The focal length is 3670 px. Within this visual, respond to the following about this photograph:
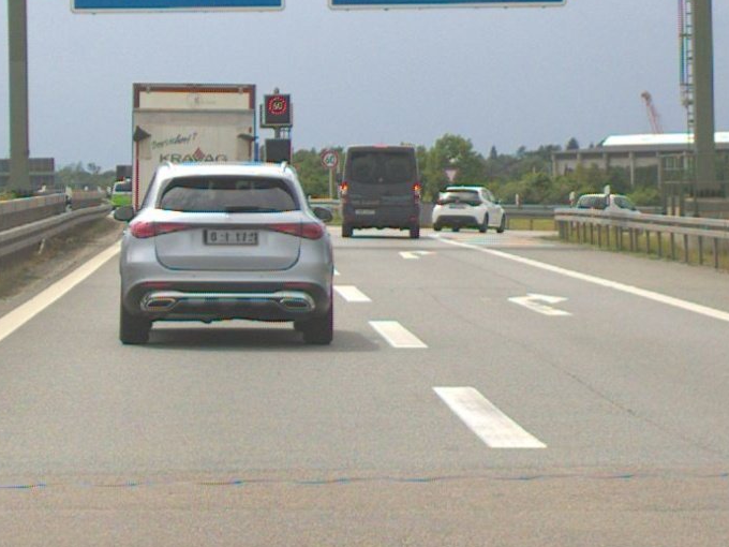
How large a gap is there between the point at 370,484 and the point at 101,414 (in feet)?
17.1

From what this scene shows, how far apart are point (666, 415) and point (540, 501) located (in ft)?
20.8

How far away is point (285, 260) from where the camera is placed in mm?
31012

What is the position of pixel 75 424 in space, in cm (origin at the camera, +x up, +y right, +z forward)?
(-88, -170, 2154)

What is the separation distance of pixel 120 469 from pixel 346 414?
4.61 m

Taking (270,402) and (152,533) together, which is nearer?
(152,533)

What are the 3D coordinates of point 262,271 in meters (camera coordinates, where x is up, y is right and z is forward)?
(0.02, -0.86, 30.92)

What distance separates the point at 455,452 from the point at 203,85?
1782 inches

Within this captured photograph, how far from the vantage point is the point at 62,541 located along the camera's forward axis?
48.2ft

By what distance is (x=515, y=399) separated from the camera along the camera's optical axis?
24.5 m

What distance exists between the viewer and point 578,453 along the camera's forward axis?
777 inches

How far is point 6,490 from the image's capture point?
17045 millimetres

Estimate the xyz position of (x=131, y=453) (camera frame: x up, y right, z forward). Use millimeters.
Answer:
(-941, -1234, 19420)

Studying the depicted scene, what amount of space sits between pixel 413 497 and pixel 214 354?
12505 millimetres

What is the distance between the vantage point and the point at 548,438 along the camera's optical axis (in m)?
20.7

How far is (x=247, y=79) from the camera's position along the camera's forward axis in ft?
212

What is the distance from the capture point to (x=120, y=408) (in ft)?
76.5

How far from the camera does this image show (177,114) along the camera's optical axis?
6450 cm

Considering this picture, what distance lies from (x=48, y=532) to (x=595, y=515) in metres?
2.46
